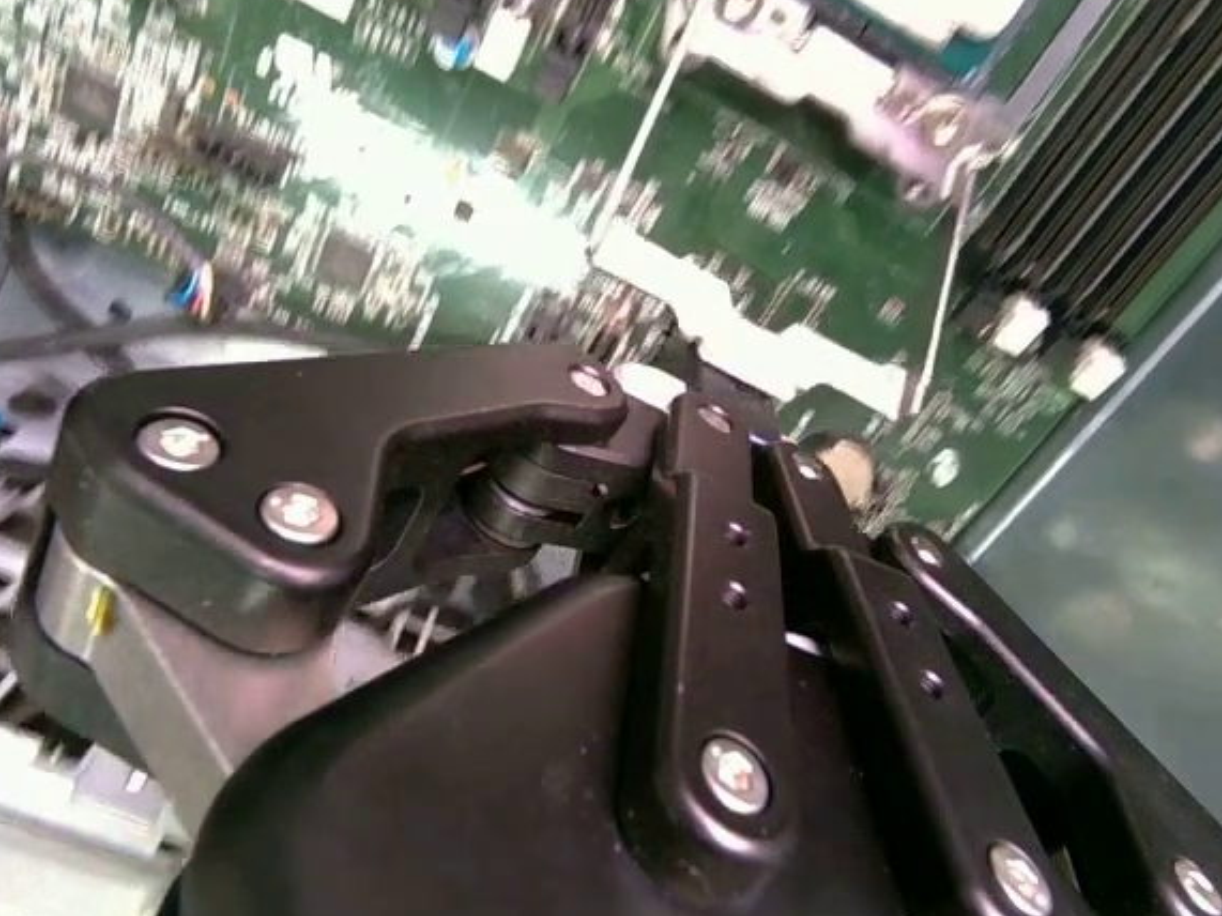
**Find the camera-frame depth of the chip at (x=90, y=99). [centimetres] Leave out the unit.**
17.2

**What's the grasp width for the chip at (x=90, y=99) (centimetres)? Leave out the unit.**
1.2

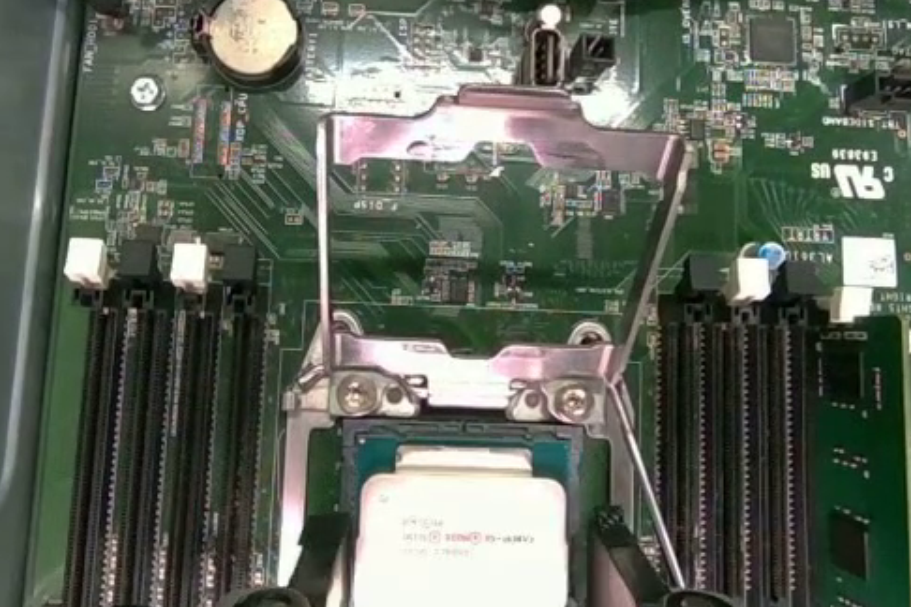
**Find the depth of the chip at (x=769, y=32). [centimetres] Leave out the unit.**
17.8

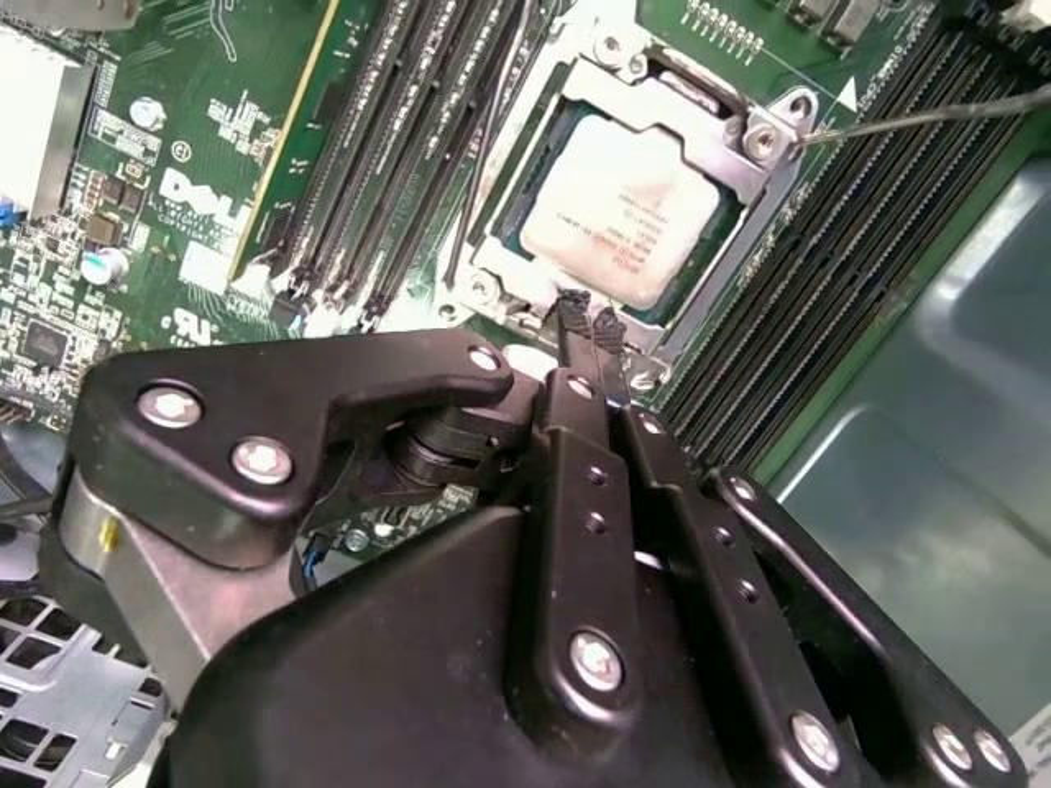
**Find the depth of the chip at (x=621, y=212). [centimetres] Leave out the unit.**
17.2

